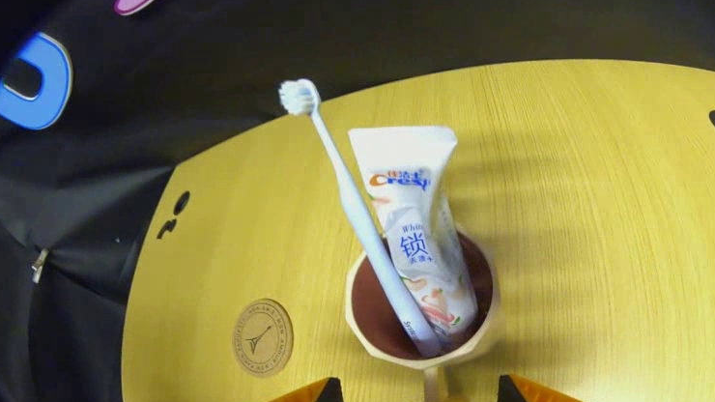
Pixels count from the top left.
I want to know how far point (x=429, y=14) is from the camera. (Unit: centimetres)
It's 28.1 cm away.

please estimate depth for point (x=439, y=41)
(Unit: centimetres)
About 32.3 cm.

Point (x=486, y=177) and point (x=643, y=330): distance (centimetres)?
About 21.1 cm.

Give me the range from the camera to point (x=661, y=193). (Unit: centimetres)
18.1 cm, roughly.

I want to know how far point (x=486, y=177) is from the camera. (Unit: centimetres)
Point (x=486, y=177) sits about 27.9 cm away.

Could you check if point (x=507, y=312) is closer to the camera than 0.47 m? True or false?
True.

